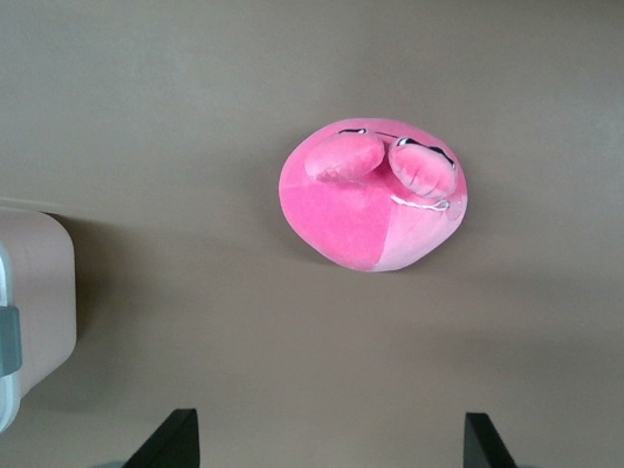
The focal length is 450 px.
[request] Lateral shift needed to align the end effector with the pink toy @ <375, 190>? I need it in centimeters. Leave out the unit. Positive means right.
[reply] 2.0
[request] How far forward along the gripper's axis does the pink toy @ <375, 190> sit relative to the gripper's fingertips? I need it in centimeters. Leave out the unit.
[reply] 21.9
[request] As seen by the hand camera, should the hand move up or down to line up on the pink toy @ <375, 190>?
[reply] up
